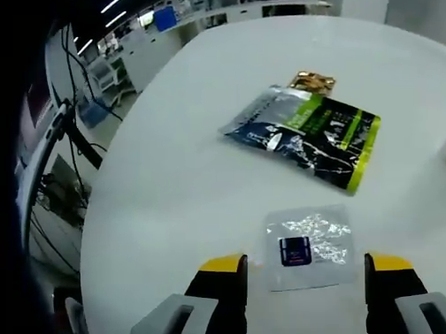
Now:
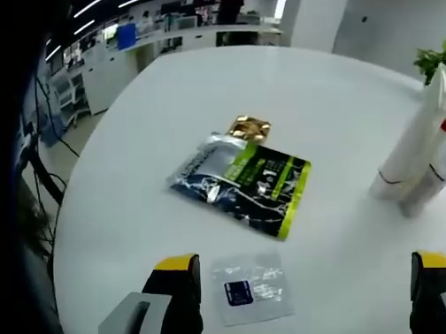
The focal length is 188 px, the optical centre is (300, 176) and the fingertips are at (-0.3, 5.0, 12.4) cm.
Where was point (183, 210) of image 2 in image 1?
[239, 160]
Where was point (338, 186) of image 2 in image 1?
[408, 145]
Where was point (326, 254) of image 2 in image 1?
[396, 214]
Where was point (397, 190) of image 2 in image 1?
out of view
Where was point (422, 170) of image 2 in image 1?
out of view
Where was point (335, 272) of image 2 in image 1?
[405, 236]
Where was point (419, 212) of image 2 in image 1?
out of view
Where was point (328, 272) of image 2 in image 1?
[398, 235]
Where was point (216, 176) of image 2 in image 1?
[278, 124]
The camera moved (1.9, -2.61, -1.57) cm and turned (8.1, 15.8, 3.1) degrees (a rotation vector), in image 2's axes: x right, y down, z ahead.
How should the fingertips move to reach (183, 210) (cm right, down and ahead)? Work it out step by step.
Same point in image 1: (239, 160)
Lens distortion: too large to triangulate
Depth: about 17.3 cm
Right of the camera: about -12.7 cm
Down from the camera: about 3.8 cm
From the fingertips = (right, down, depth) - fingertips = (-12.7, 3.8, 17.3) - (-0.3, 5.0, 12.4) = (-12.4, -1.2, 4.9) cm
Between the fingers? no
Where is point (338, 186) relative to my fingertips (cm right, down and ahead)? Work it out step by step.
Same point in image 1: (408, 145)
Lens distortion: too large to triangulate
Depth: about 24.1 cm
Right of the camera: about 5.0 cm
Down from the camera: about 1.4 cm
From the fingertips = (right, down, depth) - fingertips = (5.0, 1.4, 24.1) - (-0.3, 5.0, 12.4) = (5.3, -3.6, 11.7) cm
Between the fingers? no
